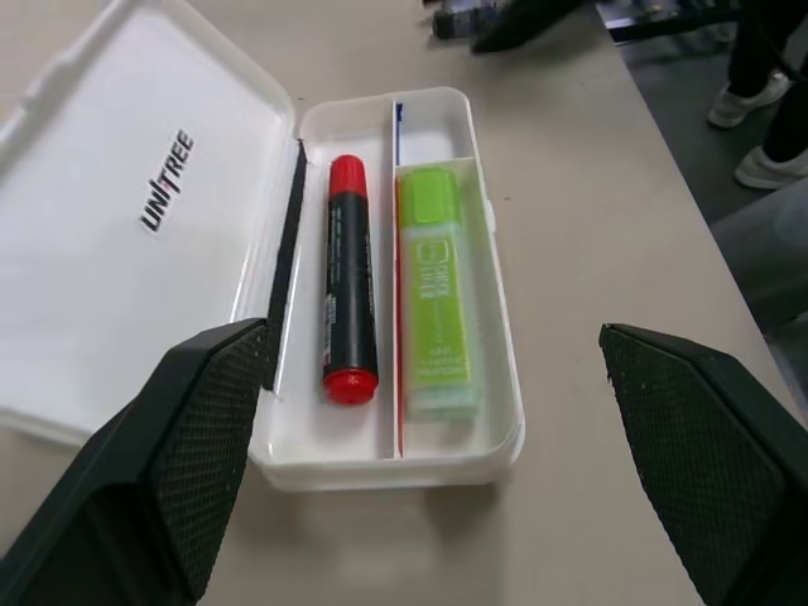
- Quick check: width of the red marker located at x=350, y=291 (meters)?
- ~0.017m.
